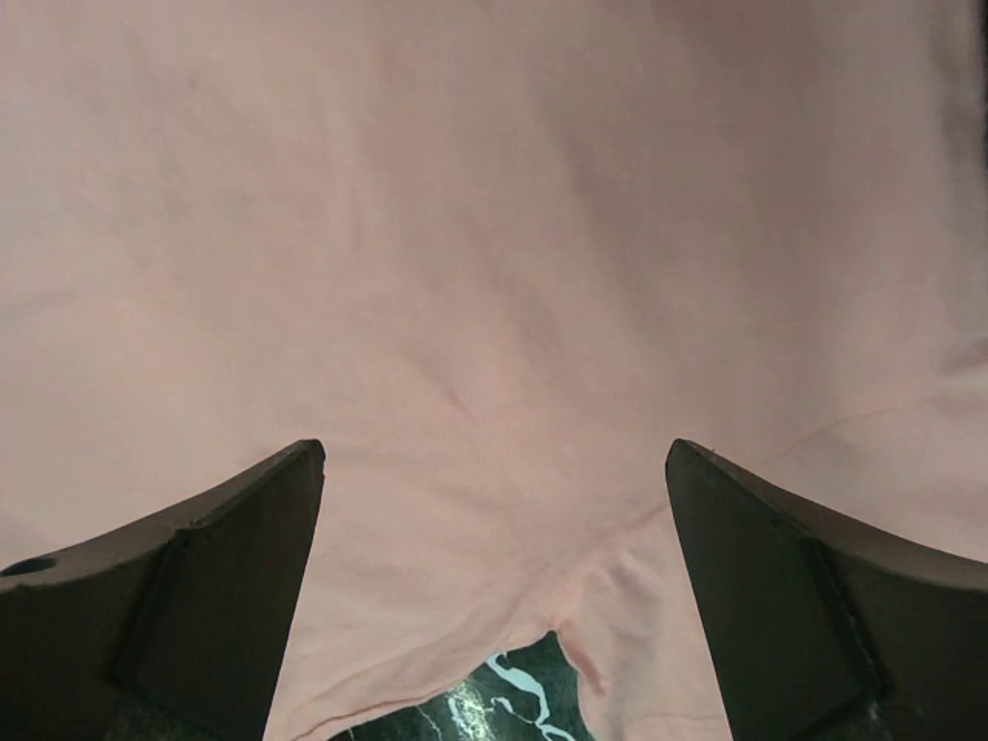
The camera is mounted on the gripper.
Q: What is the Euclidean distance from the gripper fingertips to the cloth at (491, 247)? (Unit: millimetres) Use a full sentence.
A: The cloth sits 109 mm from the gripper's fingertips.
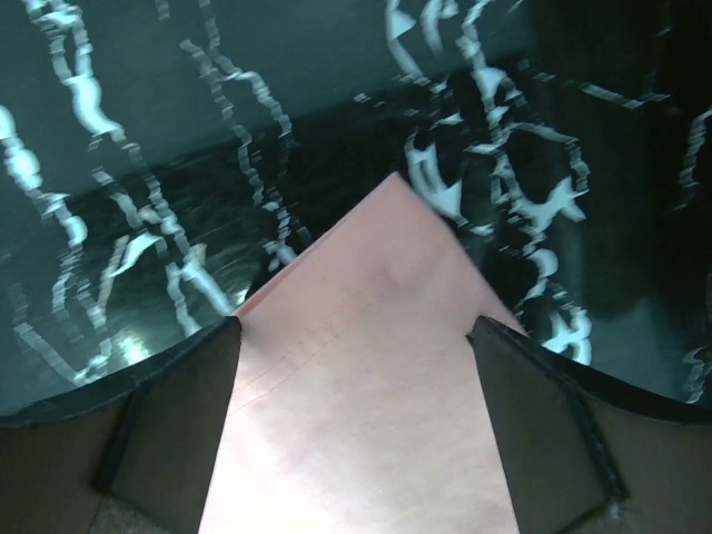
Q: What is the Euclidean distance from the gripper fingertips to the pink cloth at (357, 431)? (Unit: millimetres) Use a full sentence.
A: The pink cloth sits 43 mm from the gripper's fingertips.
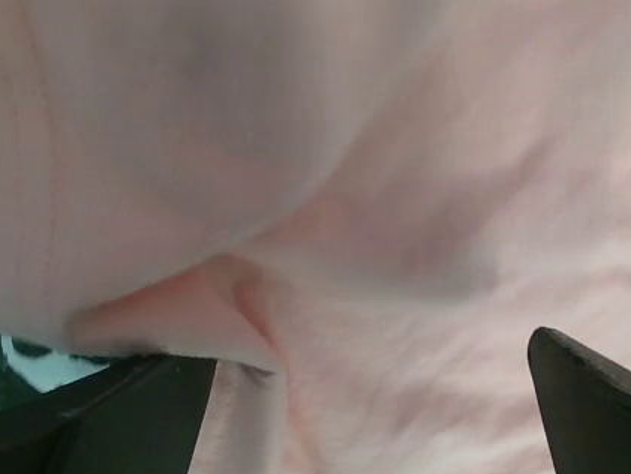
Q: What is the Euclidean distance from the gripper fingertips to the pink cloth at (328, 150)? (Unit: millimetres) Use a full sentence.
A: The pink cloth sits 49 mm from the gripper's fingertips.
